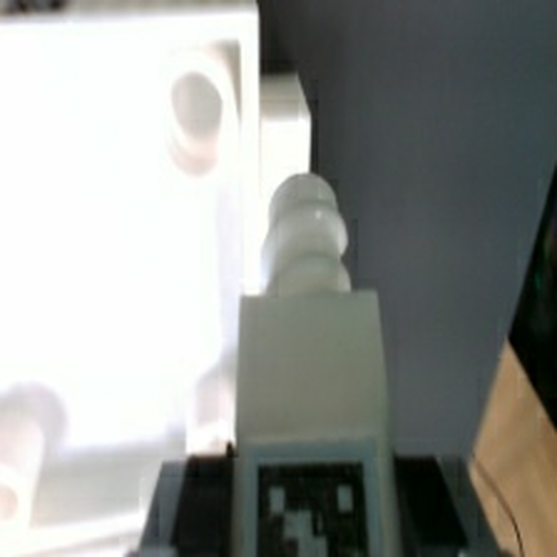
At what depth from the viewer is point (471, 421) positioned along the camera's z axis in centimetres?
30.6

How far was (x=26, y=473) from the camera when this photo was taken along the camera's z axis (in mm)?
224

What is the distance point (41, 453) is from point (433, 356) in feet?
0.831

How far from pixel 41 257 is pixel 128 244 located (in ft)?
0.135

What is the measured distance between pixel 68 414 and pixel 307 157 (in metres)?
0.163

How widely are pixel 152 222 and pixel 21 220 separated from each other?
0.060 metres

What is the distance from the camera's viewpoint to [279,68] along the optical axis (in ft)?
0.629

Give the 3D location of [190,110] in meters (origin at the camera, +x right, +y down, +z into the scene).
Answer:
(-0.043, -0.043, 0.182)

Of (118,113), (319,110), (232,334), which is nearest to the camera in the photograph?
(118,113)

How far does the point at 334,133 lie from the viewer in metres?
0.206

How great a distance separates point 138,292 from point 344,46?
0.129 m

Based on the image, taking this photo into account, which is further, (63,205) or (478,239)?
(478,239)

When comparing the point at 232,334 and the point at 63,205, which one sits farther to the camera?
the point at 232,334

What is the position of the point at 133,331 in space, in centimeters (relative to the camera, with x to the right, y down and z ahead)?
(-8.3, 1.8, 21.9)

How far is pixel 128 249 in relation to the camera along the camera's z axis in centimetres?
20.1

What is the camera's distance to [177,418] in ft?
0.808

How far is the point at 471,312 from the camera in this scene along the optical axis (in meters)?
0.266

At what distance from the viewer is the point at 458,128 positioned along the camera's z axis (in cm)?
21.7

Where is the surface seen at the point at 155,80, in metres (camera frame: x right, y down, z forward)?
(-0.056, -0.048, 0.174)

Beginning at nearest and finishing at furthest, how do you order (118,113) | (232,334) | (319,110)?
(118,113)
(319,110)
(232,334)

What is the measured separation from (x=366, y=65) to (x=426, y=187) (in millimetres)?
58

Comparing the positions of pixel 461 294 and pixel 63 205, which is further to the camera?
pixel 461 294

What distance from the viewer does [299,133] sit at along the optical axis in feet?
0.597
